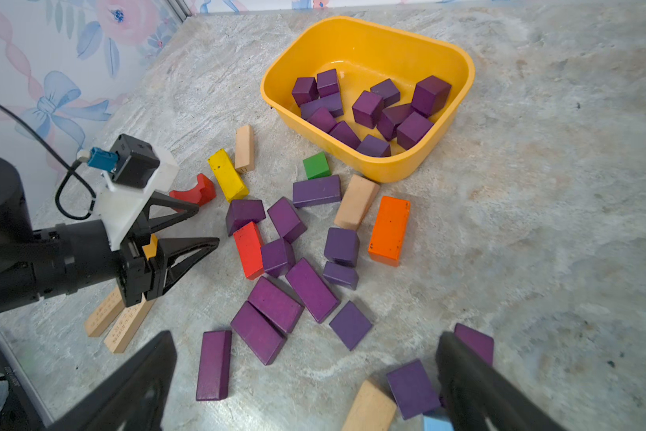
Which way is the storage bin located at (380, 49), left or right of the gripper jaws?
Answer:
right
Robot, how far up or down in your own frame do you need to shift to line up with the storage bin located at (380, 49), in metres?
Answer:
up 0.092 meters
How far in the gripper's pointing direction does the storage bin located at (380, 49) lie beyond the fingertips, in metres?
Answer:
0.365 meters
